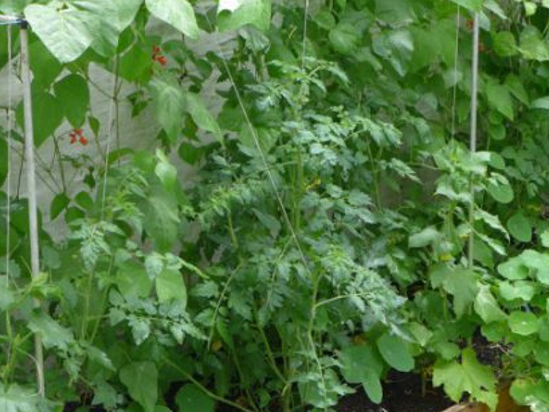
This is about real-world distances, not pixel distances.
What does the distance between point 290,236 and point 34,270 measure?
0.79 meters

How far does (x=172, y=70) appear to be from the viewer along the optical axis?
12.4 feet

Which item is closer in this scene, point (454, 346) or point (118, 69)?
point (118, 69)

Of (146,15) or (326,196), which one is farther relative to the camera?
(326,196)

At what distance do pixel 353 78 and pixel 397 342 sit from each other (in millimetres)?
751

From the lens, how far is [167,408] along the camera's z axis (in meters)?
3.68

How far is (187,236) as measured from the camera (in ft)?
13.7

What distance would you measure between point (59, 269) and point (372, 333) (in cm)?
106

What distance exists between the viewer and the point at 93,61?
333 cm

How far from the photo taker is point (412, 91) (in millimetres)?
4269

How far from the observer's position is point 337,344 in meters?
4.05

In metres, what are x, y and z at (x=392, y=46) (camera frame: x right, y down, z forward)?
(0.33, -0.45, 4.08)

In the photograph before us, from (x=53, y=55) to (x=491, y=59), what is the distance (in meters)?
2.00

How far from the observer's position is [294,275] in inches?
149

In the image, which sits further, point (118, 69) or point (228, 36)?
point (228, 36)

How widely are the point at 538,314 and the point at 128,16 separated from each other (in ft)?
6.10

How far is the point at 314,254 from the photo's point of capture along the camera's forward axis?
3.76 metres

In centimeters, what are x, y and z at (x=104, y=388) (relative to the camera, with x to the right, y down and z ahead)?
(-40, 43, 346)

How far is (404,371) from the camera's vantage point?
13.7 ft

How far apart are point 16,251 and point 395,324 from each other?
1.03m

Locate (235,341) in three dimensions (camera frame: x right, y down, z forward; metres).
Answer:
(-0.10, 0.36, 3.96)
